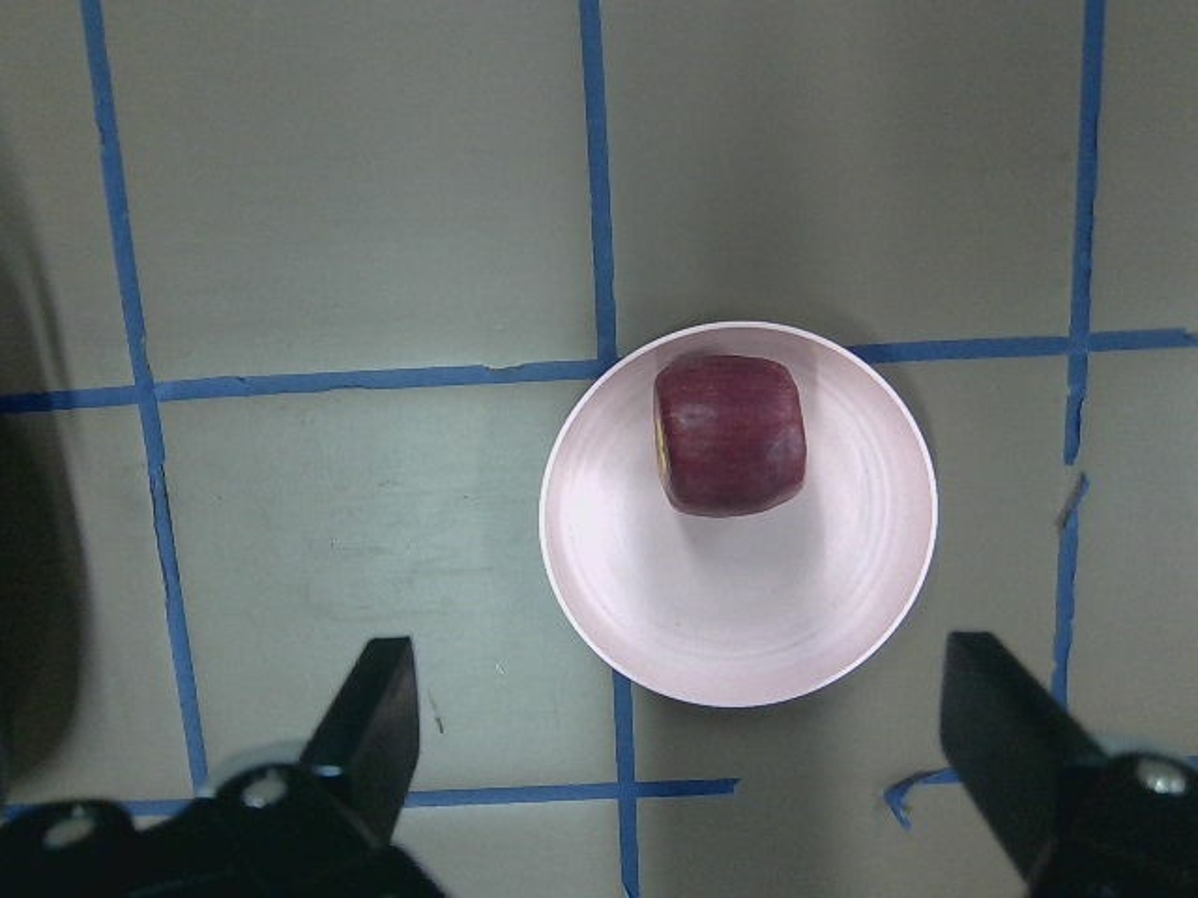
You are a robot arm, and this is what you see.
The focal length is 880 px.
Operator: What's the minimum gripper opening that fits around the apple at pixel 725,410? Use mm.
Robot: Approximately 65 millimetres.
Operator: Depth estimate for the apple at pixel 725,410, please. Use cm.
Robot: Roughly 38.4 centimetres from the viewpoint.
